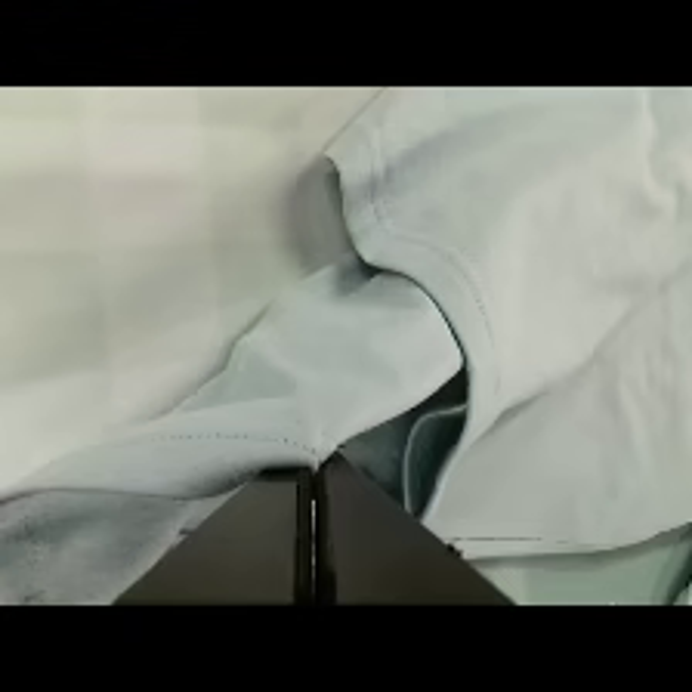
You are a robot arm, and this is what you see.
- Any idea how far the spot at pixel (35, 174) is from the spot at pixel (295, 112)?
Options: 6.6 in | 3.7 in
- 3.7 in
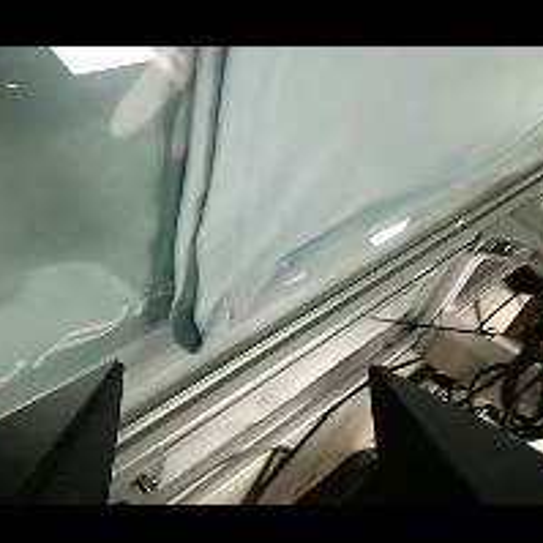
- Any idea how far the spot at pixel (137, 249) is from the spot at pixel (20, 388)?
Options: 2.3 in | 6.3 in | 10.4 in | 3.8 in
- 2.3 in
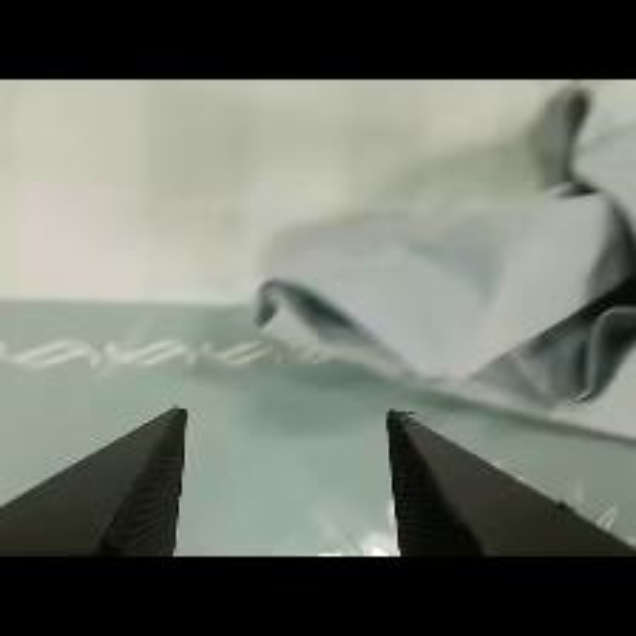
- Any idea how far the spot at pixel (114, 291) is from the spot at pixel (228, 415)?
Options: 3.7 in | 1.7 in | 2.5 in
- 2.5 in
